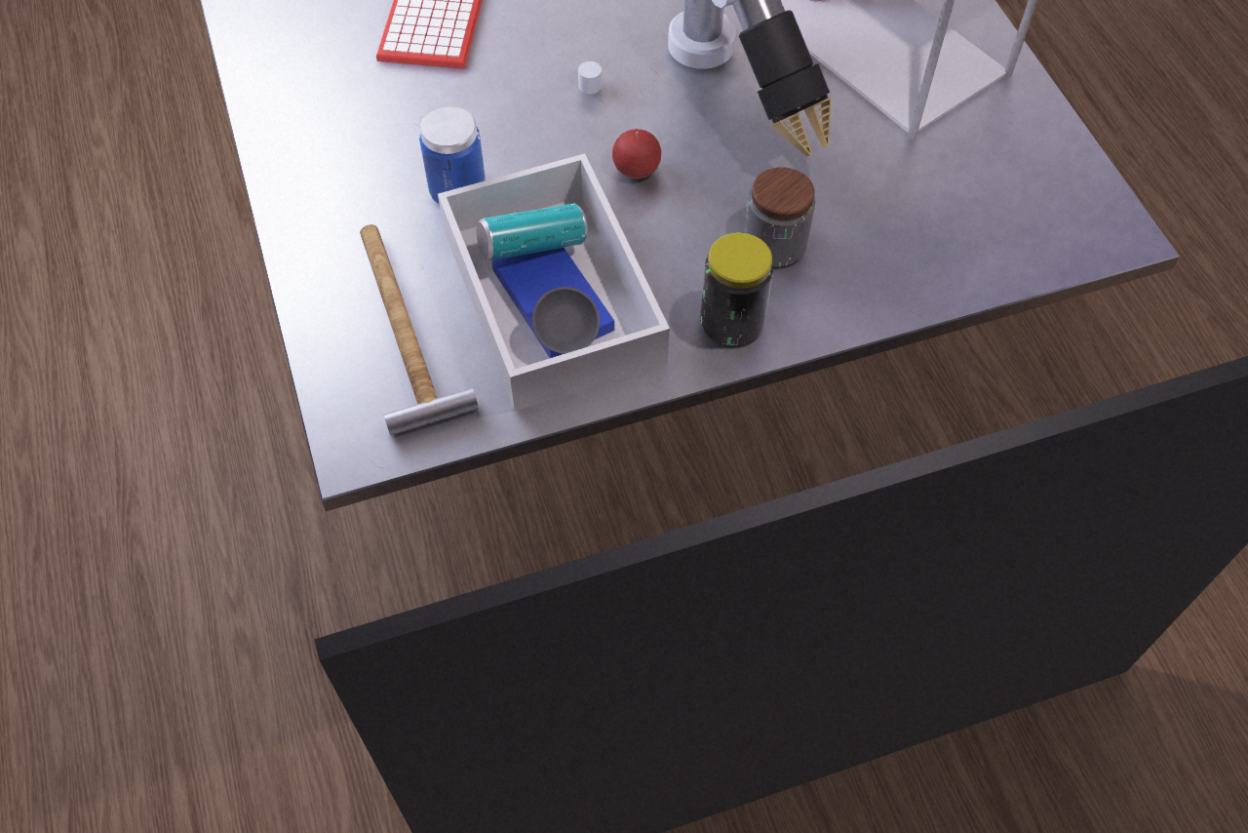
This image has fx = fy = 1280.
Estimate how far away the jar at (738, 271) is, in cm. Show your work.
Physical size ≈ 14.1 cm
Edges: (731, 344), (742, 233)
Size in pixels = √((742 - 731)² + (344 - 233)²) = 112 px
Distance = focal length × physical size / size in pixels = 1280 × 14.1 / 112 = 161.1 cm
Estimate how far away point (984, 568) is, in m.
1.458
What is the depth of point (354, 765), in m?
2.063
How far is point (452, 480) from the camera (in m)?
2.338
